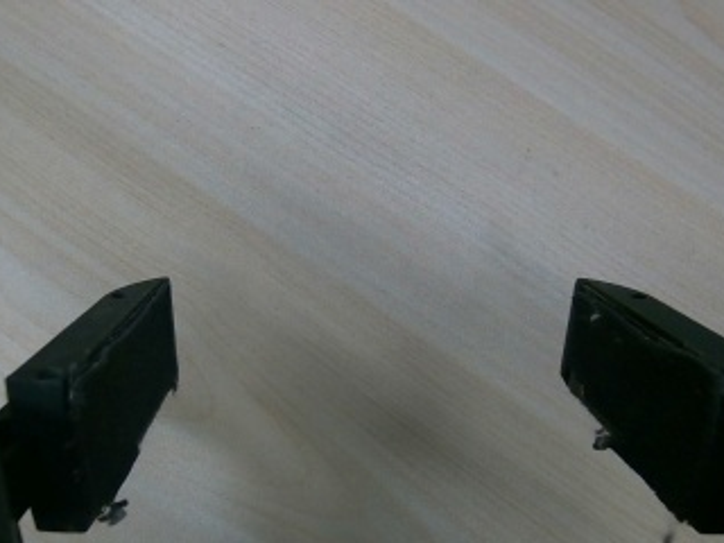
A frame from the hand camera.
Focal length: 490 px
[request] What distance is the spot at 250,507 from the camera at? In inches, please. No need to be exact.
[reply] 5
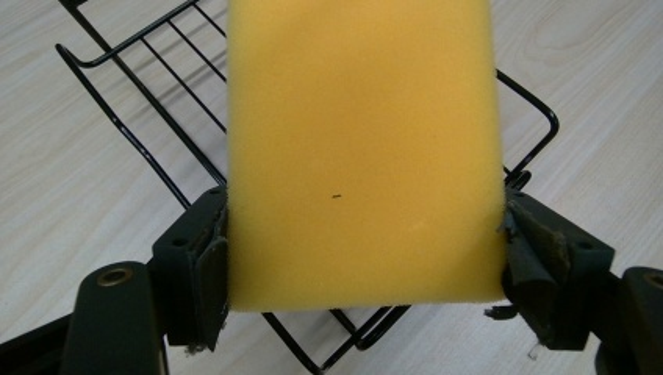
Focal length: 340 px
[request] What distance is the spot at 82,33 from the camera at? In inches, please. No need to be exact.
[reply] 9
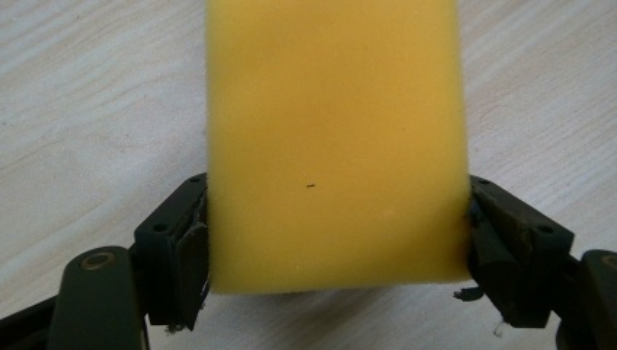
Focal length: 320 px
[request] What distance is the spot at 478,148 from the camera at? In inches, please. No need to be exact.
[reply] 5
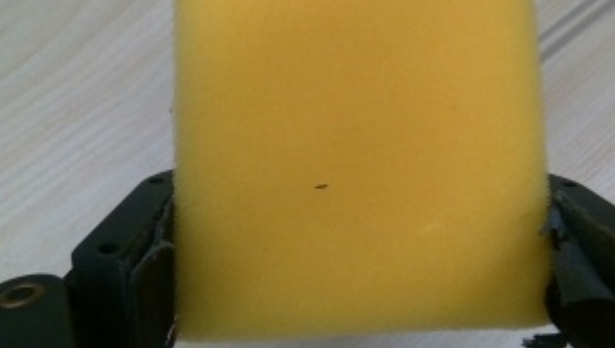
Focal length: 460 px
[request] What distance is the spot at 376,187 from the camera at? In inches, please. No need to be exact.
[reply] 3
